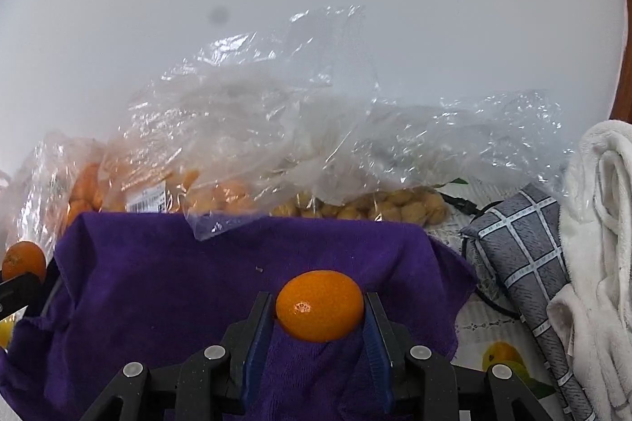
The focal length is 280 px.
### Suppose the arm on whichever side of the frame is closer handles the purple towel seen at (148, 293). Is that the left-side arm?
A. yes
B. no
A

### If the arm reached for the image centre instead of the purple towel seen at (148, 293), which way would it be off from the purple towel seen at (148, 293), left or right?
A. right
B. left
A

